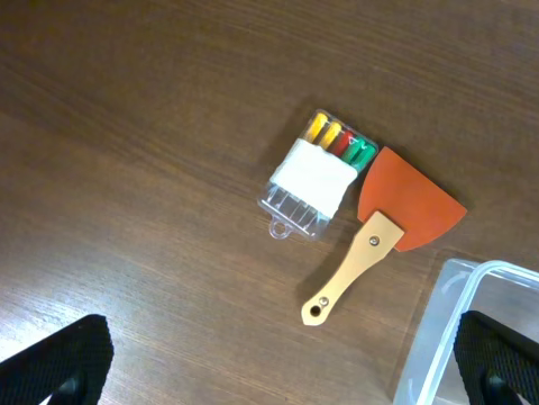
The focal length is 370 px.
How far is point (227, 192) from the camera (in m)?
0.380
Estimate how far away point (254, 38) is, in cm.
38.0
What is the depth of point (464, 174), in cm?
35.5
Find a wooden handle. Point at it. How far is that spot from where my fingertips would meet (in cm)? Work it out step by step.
Where the fingertips would meet: at (282, 332), depth ≈ 9.5 cm
Wooden handle: at (378, 235), depth ≈ 34.7 cm
Forward = object depth − fingertip depth = 34.7 − 9.5 = 25.2 cm
Right of the fingertips ≈ 8.9 cm
Down from the fingertips ≈ -0.3 cm
Distance = √(forward² + right² + down²) = √(25.2² + 8.9² + (-0.3)²) = 26.7 cm
